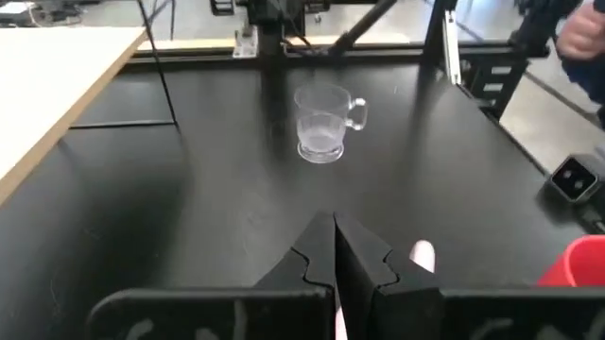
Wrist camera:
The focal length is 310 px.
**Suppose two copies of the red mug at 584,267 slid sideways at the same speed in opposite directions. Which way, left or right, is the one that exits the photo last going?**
Left.

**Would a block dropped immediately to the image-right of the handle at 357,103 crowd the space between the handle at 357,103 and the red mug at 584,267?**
Yes.

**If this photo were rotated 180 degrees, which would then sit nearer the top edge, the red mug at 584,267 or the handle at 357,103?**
The red mug.

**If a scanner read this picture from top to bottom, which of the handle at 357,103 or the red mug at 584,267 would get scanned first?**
The handle.

